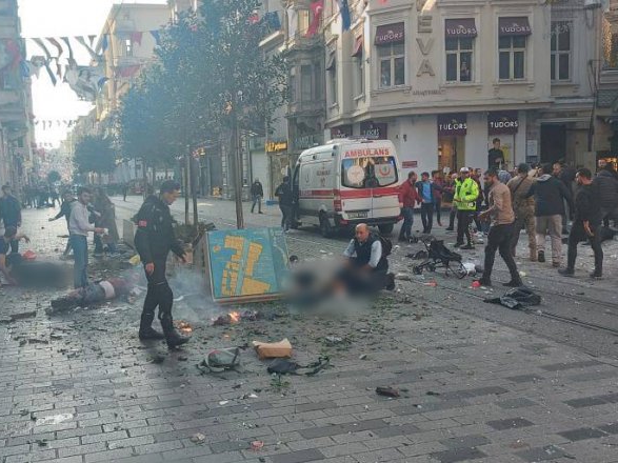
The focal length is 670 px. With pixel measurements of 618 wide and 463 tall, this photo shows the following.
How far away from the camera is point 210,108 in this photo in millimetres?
16340

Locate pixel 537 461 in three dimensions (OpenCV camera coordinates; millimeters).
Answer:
(1378, 1395, 4159)

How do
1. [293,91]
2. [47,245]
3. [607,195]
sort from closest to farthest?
[607,195], [47,245], [293,91]

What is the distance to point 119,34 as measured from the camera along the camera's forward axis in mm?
24095

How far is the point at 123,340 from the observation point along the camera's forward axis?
7467mm

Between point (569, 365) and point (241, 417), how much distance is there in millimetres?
3127

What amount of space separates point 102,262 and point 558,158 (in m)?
24.0

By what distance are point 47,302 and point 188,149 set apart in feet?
33.9

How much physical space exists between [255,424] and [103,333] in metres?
3.73

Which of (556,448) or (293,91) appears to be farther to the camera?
(293,91)

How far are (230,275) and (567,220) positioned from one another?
1333 centimetres

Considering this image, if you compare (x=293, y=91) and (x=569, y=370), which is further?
(x=293, y=91)

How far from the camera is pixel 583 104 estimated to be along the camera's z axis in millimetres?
30637

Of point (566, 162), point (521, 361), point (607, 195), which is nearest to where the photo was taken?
point (521, 361)

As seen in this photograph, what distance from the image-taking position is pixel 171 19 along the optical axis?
16.3 metres

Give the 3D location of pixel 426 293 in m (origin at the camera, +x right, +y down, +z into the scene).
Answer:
(1.75, 0.92, 10.10)

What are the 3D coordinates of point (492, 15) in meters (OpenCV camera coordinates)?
(7.65, -9.09, 28.66)

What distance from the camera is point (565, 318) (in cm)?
819

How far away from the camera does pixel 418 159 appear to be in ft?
95.7

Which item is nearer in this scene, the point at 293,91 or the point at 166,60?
the point at 166,60

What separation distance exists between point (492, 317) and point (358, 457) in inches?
182

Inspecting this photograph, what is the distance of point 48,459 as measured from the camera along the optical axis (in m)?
4.18

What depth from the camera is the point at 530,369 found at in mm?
6127
